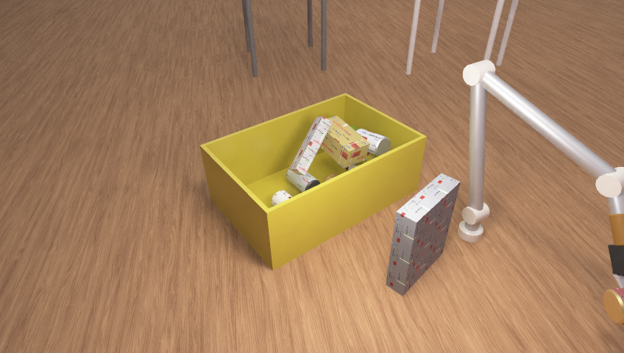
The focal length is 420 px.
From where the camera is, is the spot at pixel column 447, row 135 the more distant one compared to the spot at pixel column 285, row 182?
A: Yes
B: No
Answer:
A
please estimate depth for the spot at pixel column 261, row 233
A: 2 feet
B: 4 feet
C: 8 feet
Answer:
B
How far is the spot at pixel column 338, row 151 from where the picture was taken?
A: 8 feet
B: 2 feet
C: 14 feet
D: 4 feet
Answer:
D
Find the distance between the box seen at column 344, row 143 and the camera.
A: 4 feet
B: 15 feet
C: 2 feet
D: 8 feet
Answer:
A
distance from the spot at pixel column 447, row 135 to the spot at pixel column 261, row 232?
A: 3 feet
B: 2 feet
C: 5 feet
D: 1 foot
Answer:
A
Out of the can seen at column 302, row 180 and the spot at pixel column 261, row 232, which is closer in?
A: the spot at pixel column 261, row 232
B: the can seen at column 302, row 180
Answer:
A
